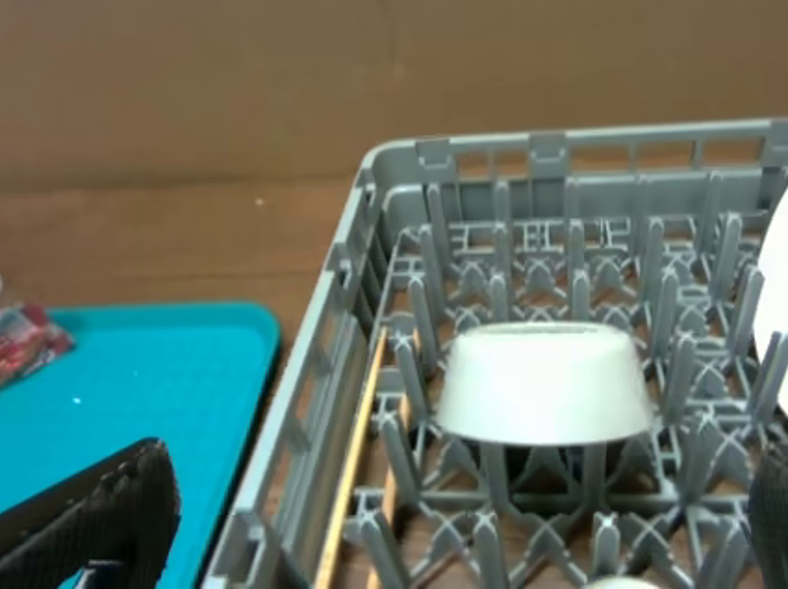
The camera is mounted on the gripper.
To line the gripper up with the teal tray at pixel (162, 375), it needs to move twenty-four centimetres to the left.
